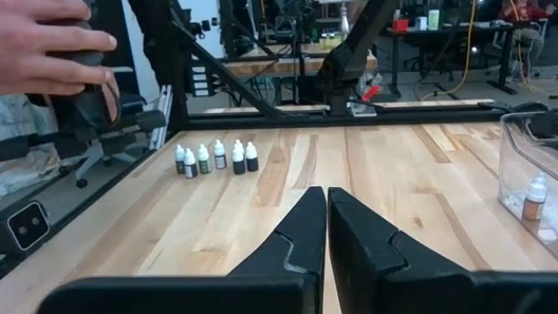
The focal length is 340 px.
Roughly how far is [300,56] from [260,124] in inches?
41.64

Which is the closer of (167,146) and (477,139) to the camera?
(477,139)

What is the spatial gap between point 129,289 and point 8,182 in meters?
3.35

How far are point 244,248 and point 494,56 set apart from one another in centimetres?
482.9

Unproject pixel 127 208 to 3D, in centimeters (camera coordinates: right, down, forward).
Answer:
(-21.0, 7.2, 49.1)

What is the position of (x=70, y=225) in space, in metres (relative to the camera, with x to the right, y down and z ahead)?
(-0.270, 0.089, 0.461)

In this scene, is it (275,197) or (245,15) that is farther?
(245,15)

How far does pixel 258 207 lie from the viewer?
465mm

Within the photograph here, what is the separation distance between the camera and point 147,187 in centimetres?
54.7

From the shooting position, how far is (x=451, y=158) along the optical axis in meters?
0.56

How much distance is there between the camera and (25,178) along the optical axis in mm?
2810

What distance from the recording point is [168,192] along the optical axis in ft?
1.73

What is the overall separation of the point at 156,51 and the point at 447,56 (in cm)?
428.9

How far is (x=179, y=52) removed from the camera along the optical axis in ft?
2.45

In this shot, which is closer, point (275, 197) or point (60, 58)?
point (60, 58)

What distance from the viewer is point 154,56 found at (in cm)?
73.9

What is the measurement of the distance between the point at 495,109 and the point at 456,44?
397.6cm

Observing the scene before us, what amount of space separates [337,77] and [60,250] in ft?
1.78

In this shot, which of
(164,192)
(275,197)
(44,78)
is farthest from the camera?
(164,192)

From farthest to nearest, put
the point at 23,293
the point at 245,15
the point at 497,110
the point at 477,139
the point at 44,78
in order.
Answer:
the point at 245,15, the point at 497,110, the point at 477,139, the point at 23,293, the point at 44,78

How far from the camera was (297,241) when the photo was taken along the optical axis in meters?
0.07

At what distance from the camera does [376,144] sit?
0.64m

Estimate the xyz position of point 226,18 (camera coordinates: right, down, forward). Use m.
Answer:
(-0.385, -1.028, 2.551)
